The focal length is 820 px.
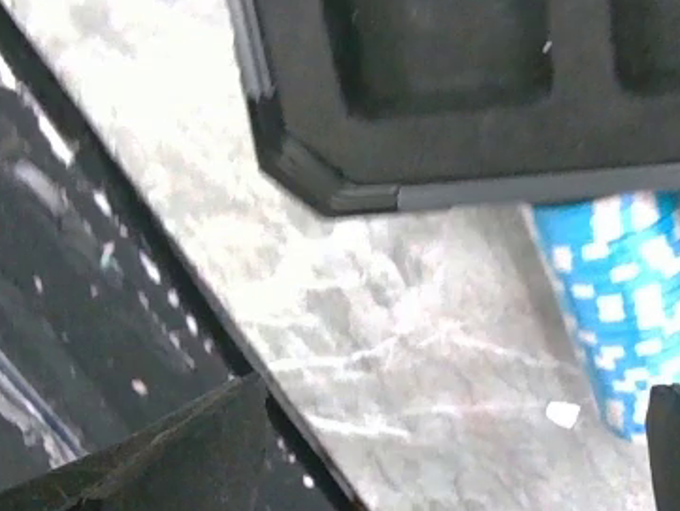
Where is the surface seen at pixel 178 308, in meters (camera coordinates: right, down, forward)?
(-0.045, 0.015, 0.246)

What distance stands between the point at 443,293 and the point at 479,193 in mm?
73

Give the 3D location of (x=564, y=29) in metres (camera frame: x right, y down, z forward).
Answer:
(0.040, -0.040, 0.142)

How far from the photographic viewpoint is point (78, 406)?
0.872ft

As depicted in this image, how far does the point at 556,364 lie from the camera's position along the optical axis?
0.753ft

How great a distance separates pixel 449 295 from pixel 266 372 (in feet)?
0.201

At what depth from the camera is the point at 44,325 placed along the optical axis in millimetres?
255

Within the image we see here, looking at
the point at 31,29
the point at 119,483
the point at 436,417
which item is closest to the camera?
the point at 119,483

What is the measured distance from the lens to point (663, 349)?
17.8 cm

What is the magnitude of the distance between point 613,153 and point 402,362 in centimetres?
10.9

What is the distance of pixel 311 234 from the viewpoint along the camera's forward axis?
228 mm

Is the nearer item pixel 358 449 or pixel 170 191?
pixel 170 191

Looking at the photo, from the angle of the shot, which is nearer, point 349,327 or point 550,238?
point 550,238

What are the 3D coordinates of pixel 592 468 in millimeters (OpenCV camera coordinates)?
(78, 66, 242)

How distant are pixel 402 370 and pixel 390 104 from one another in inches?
3.82

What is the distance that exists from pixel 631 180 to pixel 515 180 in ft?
0.073

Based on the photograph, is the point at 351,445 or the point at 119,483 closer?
the point at 119,483

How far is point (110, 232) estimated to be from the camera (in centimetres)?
23.9

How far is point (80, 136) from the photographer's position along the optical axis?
230 millimetres

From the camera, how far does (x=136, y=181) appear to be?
0.231 metres

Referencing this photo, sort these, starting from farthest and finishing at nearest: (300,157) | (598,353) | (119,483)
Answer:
1. (598,353)
2. (300,157)
3. (119,483)

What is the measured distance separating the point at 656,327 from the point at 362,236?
0.084 metres

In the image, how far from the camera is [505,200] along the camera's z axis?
158mm
